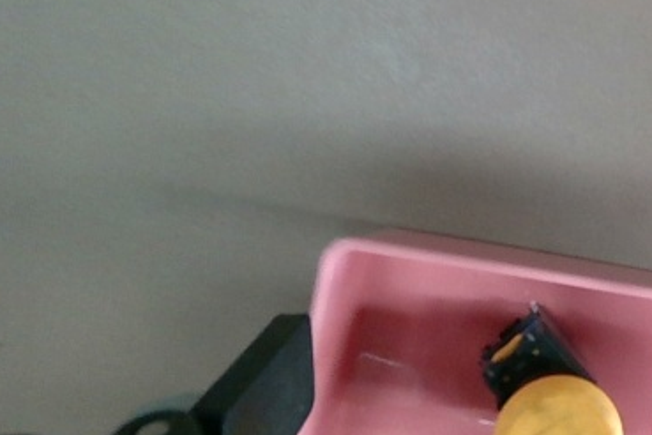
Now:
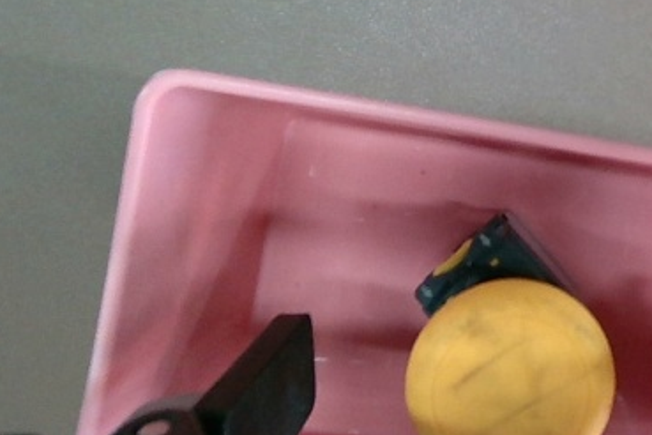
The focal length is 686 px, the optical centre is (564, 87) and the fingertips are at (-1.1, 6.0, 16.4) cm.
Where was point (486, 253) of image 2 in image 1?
[531, 346]
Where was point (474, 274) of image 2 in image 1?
[523, 361]
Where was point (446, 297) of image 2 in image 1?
[509, 381]
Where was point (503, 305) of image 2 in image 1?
[555, 393]
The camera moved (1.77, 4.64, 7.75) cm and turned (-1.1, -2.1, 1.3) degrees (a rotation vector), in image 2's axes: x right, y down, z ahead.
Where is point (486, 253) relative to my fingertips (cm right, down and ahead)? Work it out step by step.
Match in image 1: (531, 346)
Lens distortion: small
With the camera's turn undone = (531, 346) rotated by (1.1, 2.1, -1.3) degrees = (562, 331)
Disparity in y = 331 − 253 = 78 px
Pixels from centre = 331 − 87 = 244 px
Depth = (focal length × move down − pixels from centre × move ahead) ÷ disparity = (686 × 4.64 − 244 × 7.75) ÷ 78 = (3183.04 − 1891) ÷ 78 = 1292.04 ÷ 78 = 16.6 cm
Right of the camera = (x − centre x) × depth ÷ focal length = (486 − 564) × 16.6 ÷ 686 = -1.9 cm
Down from the camera = (y − centre y) × depth ÷ focal length = (253 − 87) × 16.6 ÷ 686 = 4.0 cm
From the fingertips = (right, down, depth) − fingertips = (-1.9, 4.0, 16.6) − (-1.1, 6.0, 16.4) = (-0.8, -2.0, 0.2) cm
Between the fingers? no
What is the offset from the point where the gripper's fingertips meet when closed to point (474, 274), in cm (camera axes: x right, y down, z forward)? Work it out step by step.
Match in image 1: (523, 361)
Lens distortion: small
With the camera's turn undone = (523, 361) rotated by (1.1, 2.1, -1.3) degrees = (554, 346)
Disparity in x = 554 − 474 = 80 px
Pixels from centre = 554 − 564 = -10 px
Depth = (focal length × move right − pixels from centre × move ahead) ÷ disparity = (686 × 1.77 − (-10) × 7.75) ÷ 80 = (1214.22 − (-77.5)) ÷ 80 = 1291.72 ÷ 80 = 16.1 cm
Right of the camera = (x − centre x) × depth ÷ focal length = (474 − 564) × 16.1 ÷ 686 = -2.1 cm
Down from the camera = (y − centre y) × depth ÷ focal length = (274 − 87) × 16.1 ÷ 686 = 4.4 cm
From the fingertips = (right, down, depth) − fingertips = (-2.1, 4.4, 16.1) − (-1.1, 6.0, 16.4) = (-1.0, -1.6, -0.3) cm
Between the fingers? maybe
